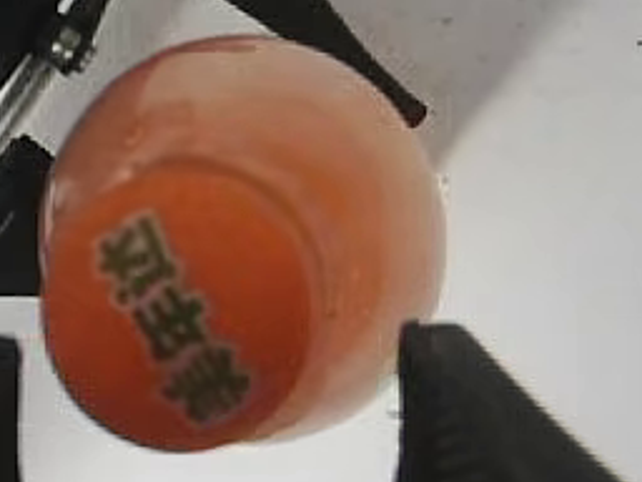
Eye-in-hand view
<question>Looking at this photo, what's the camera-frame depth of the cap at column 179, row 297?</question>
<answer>Somewhere near 0.124 m.</answer>
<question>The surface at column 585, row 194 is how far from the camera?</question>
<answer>It's roughly 0.362 m from the lens.</answer>
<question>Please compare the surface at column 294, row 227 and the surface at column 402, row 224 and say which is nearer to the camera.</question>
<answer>It's the surface at column 294, row 227.</answer>
